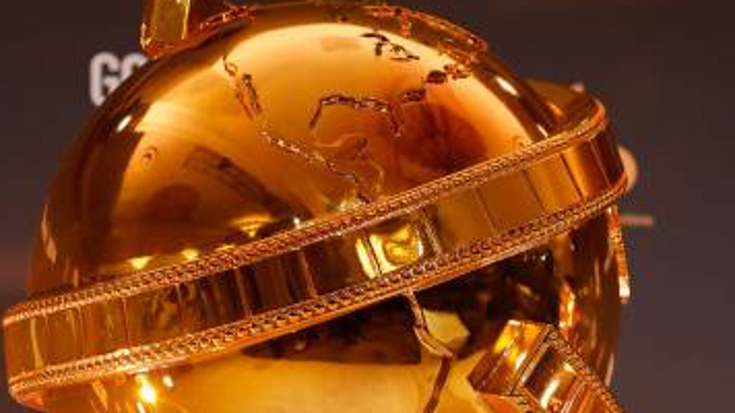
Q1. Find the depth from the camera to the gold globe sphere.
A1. 3.16 m

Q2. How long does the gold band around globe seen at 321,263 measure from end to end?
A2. 0.59 m

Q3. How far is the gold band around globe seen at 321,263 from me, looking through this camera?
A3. 3.16 m

